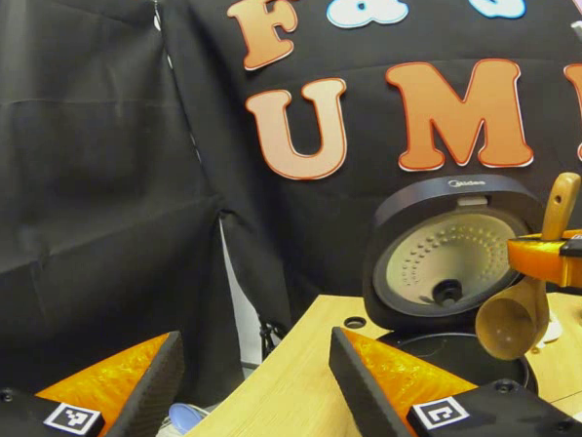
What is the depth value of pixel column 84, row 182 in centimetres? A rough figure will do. 62
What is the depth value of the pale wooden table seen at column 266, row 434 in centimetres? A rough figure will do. 36
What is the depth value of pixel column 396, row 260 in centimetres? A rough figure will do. 35
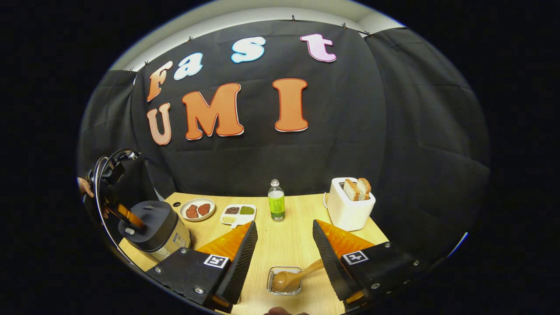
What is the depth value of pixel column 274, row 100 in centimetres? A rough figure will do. 62
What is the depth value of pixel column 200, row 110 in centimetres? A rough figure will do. 62
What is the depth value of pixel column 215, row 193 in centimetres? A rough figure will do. 78
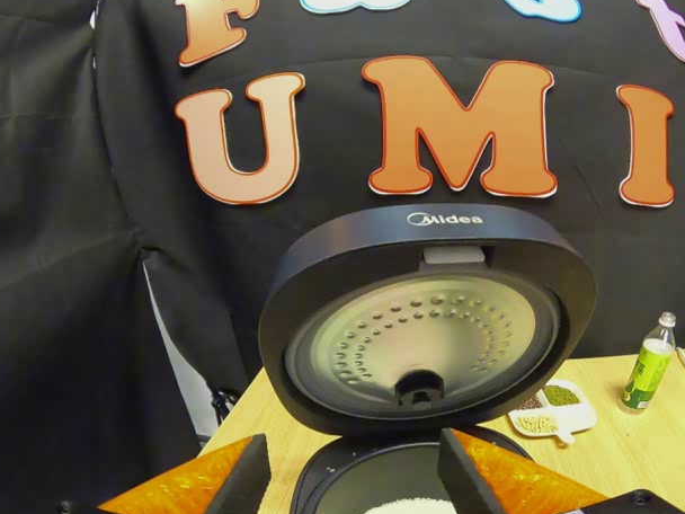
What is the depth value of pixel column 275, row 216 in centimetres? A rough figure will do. 77
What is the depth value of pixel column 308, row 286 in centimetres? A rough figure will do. 19
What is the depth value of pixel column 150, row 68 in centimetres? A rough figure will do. 74
